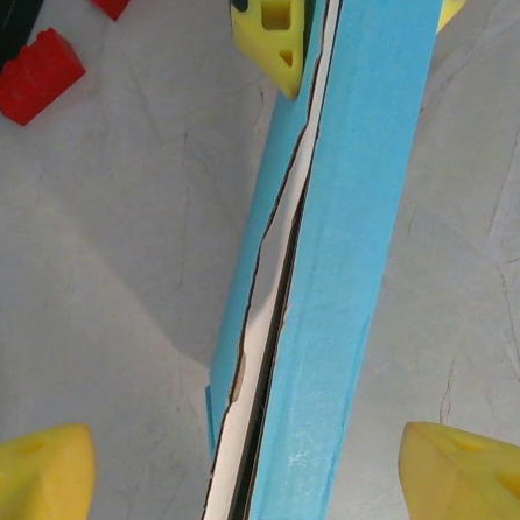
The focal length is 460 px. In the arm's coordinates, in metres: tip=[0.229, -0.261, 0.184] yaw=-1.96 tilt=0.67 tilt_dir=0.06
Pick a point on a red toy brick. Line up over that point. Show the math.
Red toy brick: at (46, 69)
Where the gripper would land: (266, 434)
Error right in the picture ≈ -0.190 m
Error up in the picture ≈ 0.207 m
Picture right, in the arm's axes = (cos(yaw), sin(yaw)) = (cos(-1.96), sin(-1.96)) = (-0.379, -0.925)
Picture up, in the arm's axes = (-sin(yaw), cos(yaw)) = (0.925, -0.379)
Move = error right × picture right + error up × picture up = -0.190 × (-0.379, -0.925) + 0.207 × (0.925, -0.379) = (0.263, 0.097) m
New position = tip + move = (0.229, -0.261) + (0.263, 0.097) = (0.492, -0.164) m
Length of the move = √(0.263² + 0.097²) = 0.280 m
Already lined up (within 0.02 m)? 0.280 ≥ 0.02, so no
